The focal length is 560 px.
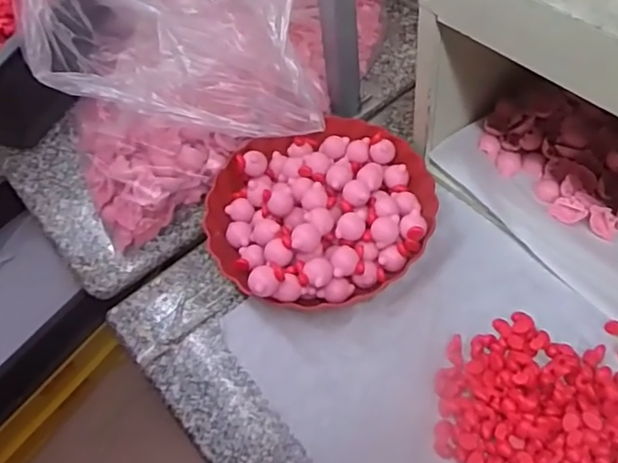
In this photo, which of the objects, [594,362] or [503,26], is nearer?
[503,26]

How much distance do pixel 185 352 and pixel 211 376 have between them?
39mm

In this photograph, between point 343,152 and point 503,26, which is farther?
point 343,152

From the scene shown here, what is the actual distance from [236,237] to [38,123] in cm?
34.5

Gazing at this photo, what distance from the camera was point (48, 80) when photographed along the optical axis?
0.57 metres

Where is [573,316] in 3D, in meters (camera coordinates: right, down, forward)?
(0.268, 0.086, 0.558)

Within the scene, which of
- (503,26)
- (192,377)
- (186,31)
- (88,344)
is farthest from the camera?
(88,344)

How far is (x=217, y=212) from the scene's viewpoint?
63.5 cm

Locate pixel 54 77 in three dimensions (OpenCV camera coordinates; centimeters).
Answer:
(-25.2, -15.4, 57.3)

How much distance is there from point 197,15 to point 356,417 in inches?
18.07

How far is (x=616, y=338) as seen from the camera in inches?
21.07

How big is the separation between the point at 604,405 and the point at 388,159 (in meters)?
0.33

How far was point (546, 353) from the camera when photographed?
1.755 feet

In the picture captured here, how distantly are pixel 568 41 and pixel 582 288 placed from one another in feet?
0.92

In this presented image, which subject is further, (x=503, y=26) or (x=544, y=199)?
(x=544, y=199)

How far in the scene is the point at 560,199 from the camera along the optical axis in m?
0.60

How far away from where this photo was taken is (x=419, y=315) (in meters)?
0.57

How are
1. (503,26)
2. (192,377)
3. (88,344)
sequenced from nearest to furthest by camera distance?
(503,26), (192,377), (88,344)

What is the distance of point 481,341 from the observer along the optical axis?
0.54m

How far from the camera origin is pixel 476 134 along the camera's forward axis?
2.170 feet

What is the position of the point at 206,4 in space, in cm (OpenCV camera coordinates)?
(-11.5, -25.6, 62.9)

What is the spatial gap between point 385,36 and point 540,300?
457 mm

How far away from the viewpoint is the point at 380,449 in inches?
20.31
